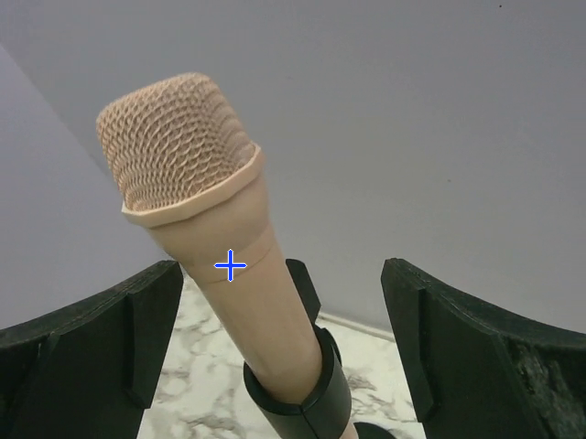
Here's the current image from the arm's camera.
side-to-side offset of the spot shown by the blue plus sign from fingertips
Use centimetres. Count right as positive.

-1.6

